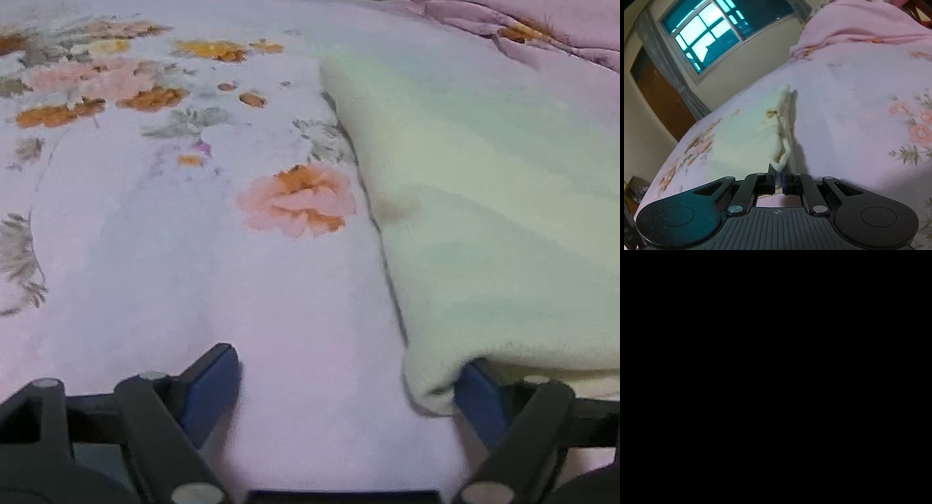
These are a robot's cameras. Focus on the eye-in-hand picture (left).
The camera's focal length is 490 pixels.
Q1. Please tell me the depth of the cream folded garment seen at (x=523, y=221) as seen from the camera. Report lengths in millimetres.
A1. Around 197 mm.

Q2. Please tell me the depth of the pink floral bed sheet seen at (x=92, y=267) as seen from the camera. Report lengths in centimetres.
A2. The pink floral bed sheet seen at (x=92, y=267) sits about 16.1 cm away.

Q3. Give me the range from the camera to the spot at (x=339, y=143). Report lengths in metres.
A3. I'd say 0.275 m.

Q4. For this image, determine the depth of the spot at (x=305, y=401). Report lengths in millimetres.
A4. Its depth is about 130 mm.

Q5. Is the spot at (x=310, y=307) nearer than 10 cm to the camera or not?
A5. No.

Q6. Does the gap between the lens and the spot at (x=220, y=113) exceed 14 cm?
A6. Yes.

